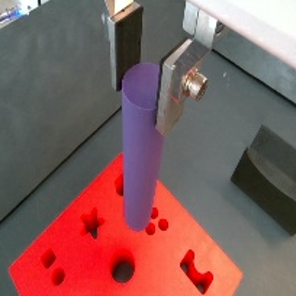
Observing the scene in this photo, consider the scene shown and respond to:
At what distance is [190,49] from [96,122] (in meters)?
0.37

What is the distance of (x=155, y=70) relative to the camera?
16.1 centimetres

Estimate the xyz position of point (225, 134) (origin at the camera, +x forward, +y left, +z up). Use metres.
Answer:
(0.493, -0.163, 0.022)

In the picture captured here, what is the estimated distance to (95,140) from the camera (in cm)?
46.4

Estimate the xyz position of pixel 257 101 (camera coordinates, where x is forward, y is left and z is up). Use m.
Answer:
(0.545, -0.254, 0.082)

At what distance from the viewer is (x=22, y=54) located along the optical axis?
38.1cm

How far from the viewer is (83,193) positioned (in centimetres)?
35.9

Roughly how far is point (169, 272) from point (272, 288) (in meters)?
0.17

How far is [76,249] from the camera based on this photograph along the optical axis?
12.53 inches

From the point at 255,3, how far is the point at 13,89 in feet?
1.34

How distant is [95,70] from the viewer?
1.515 ft

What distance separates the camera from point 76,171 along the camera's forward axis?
42.9cm

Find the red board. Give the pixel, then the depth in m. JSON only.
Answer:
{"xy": [58, 254], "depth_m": 0.313}

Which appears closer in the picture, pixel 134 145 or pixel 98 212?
pixel 134 145

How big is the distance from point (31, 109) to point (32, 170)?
8.3 cm

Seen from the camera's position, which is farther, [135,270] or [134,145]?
[135,270]

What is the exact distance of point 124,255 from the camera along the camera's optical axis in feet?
1.11

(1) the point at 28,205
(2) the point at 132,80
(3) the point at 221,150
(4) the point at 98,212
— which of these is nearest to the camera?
(2) the point at 132,80
